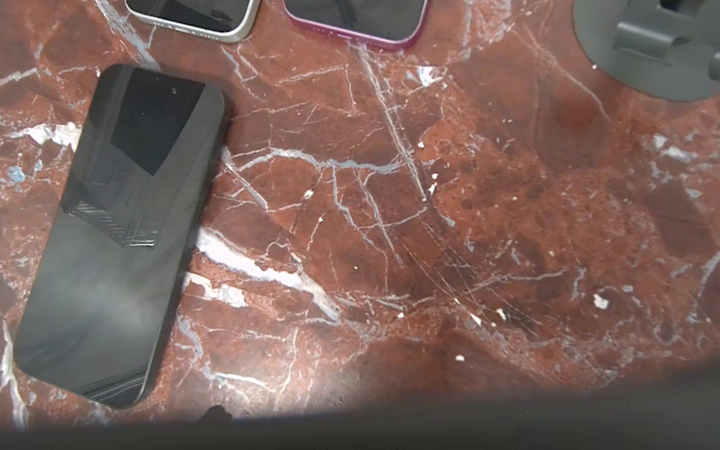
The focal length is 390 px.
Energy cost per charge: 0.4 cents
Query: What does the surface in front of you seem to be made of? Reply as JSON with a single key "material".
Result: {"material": "polished marble or a similar veined stone"}
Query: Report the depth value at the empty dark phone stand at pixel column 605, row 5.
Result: 175 mm
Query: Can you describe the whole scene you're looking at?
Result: I'm looking down at a glossy reddish-brown surface with white and grey veins. A black phone lies on the left with its screen dark and reflective, and two more phones, one with a pale edge and one with a magenta edge, are partly cut off at the top. A dark grey round-based object is in the top right corner, and a blurry dark band runs along the bottom.
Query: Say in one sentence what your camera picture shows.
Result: Three phones and part of a dark grey stand-like object are on a reddish-brown, white-veined surface.
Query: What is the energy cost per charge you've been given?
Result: The energy cost per charge is 0.4 cents.
